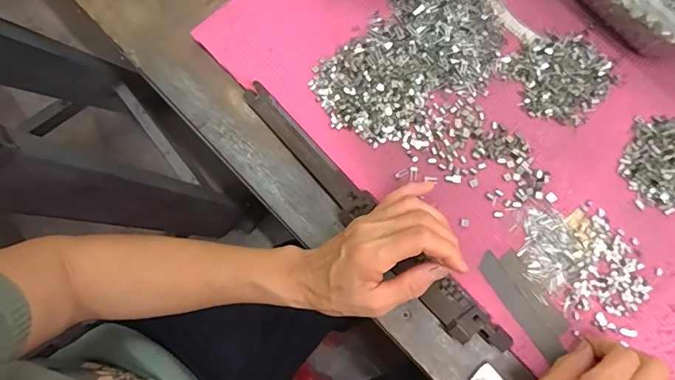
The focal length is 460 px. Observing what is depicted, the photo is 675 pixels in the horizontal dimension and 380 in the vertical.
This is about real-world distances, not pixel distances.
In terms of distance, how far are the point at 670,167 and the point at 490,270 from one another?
7.18 inches

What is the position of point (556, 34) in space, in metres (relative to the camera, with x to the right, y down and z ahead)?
(0.210, -0.149, 0.438)

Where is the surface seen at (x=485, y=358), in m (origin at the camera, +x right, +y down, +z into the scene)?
(0.126, 0.143, 0.388)

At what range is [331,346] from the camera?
99.4 centimetres

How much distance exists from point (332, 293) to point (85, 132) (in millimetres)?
963

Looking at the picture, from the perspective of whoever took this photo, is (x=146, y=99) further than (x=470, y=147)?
Yes

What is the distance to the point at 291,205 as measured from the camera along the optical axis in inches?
16.45

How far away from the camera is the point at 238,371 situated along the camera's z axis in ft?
1.850

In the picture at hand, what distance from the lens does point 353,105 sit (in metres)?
0.418

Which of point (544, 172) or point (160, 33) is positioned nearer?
point (544, 172)

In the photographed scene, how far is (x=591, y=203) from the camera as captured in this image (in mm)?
405

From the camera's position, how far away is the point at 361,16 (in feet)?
1.452

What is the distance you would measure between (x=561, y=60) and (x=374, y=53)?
172mm

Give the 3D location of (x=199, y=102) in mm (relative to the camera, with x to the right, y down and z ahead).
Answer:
(-132, -83, 434)

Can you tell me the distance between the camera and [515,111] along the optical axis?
422 millimetres

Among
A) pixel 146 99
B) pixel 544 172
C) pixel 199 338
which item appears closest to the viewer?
pixel 544 172

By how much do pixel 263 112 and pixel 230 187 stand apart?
0.793 meters

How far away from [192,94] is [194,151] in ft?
2.287

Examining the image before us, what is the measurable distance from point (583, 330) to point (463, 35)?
0.910ft

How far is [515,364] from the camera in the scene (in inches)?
15.35

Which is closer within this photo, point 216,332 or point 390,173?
point 390,173

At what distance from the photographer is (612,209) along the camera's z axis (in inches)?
15.86

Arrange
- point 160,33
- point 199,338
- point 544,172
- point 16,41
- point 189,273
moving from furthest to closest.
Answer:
1. point 16,41
2. point 199,338
3. point 160,33
4. point 544,172
5. point 189,273
